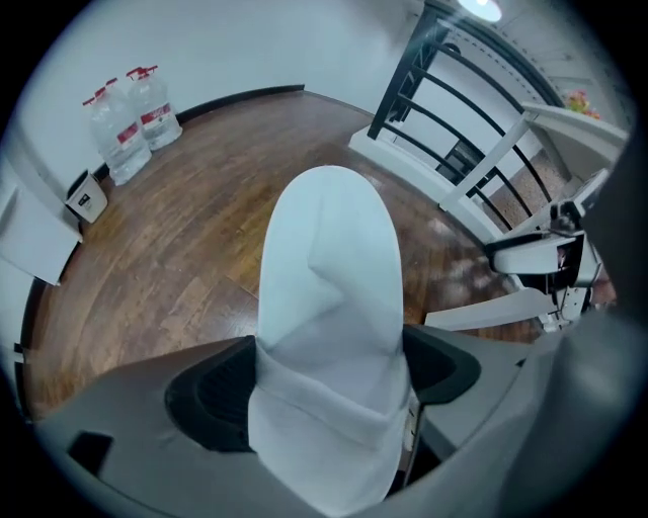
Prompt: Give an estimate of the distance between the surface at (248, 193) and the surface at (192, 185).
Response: 0.258 m.

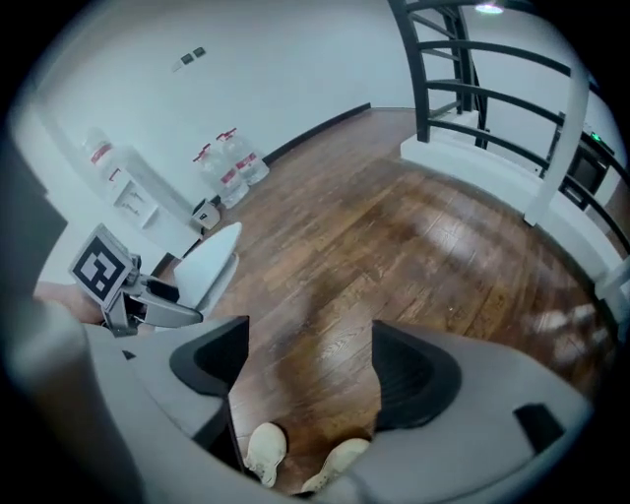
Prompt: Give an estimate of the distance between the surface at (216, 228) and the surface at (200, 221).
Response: 0.154 m.

